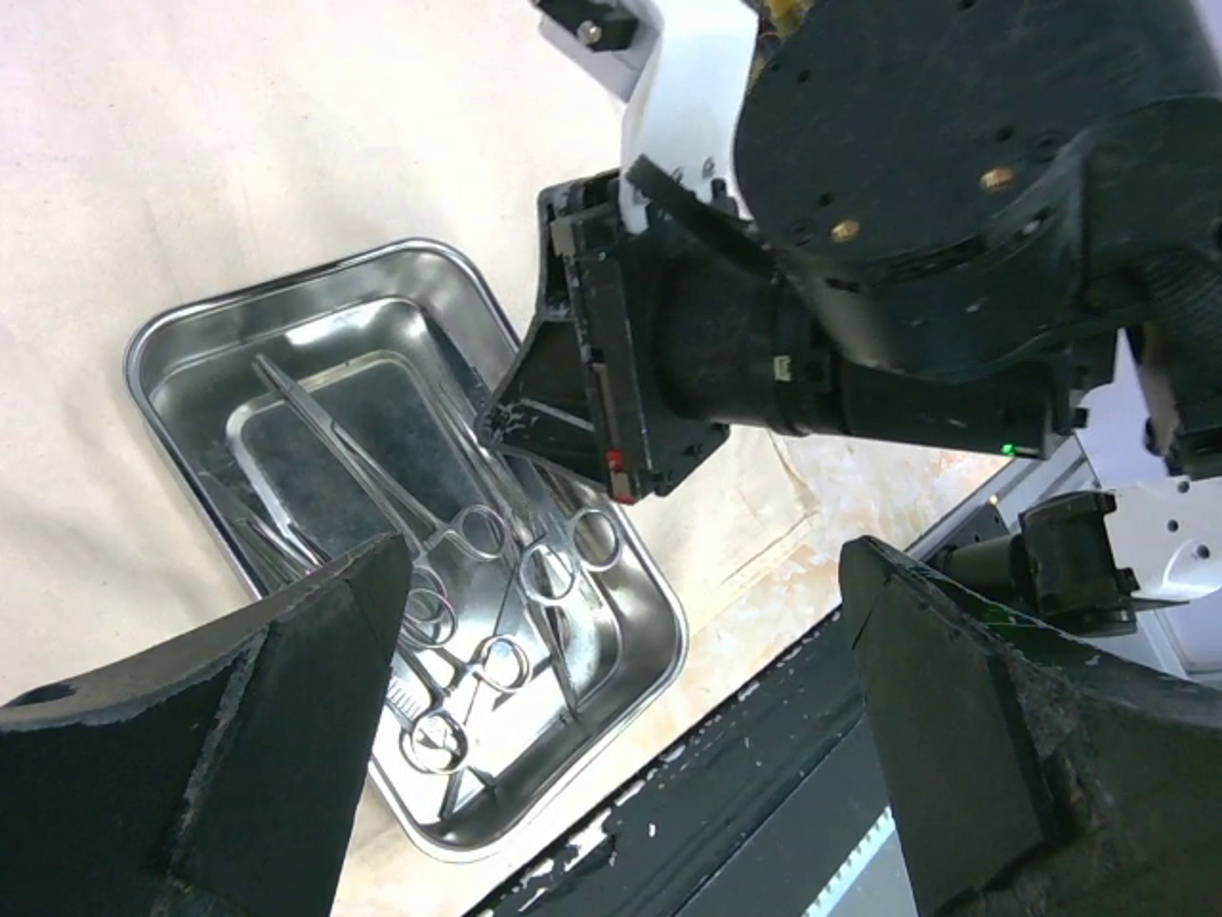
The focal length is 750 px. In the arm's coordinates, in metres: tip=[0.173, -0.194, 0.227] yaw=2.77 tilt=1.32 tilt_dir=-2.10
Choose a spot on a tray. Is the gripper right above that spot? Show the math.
Tray: at (392, 325)
Where the gripper would land: (363, 671)
Error right in the image ≈ -0.011 m, after correcting for the viewing angle (in raw pixels, the point is right of the landing spot)
Error up in the image ≈ 0.166 m
Image right, in the arm's axes = (cos(yaw), sin(yaw)) = (cos(2.77), sin(2.77)) = (-0.932, 0.363)
Image up, in the arm's axes = (-sin(yaw), cos(yaw)) = (-0.363, -0.932)
Move = error right * image right + error up * image up = -0.011 * (-0.932, 0.363) + 0.166 * (-0.363, -0.932) = (-0.050, -0.159) m
Target = tip + move = (0.173, -0.194) + (-0.050, -0.159) = (0.123, -0.353) m
Distance to move = sqrt((-0.050)^2 + (-0.159)^2) = 0.167 m
Lined up (within 0.02 m)? 0.167 >= 0.02, so no
